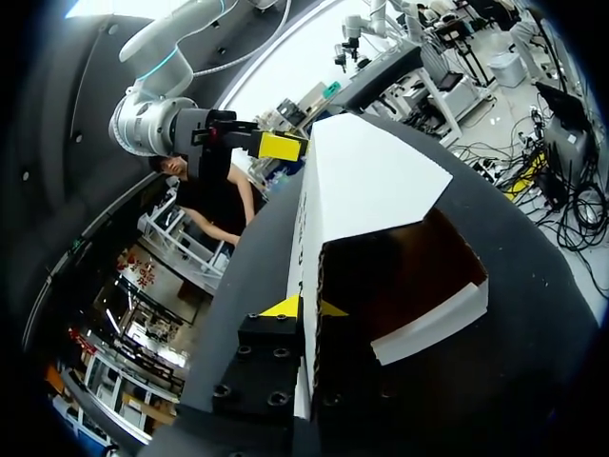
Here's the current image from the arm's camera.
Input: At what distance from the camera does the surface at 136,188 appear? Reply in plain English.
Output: Looking through the camera, the surface at 136,188 is about 2.87 meters away.
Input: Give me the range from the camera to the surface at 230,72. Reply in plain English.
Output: The scene depth at the surface at 230,72 is 3.31 meters.
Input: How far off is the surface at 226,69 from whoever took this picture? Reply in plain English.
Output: The distance between the camera and the surface at 226,69 comes out to 3.25 meters.
